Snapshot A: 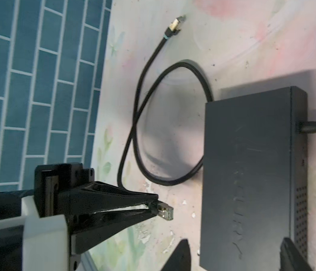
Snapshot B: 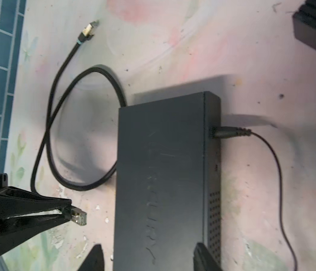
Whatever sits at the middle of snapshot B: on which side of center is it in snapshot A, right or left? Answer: right
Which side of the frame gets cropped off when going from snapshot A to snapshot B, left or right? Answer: left
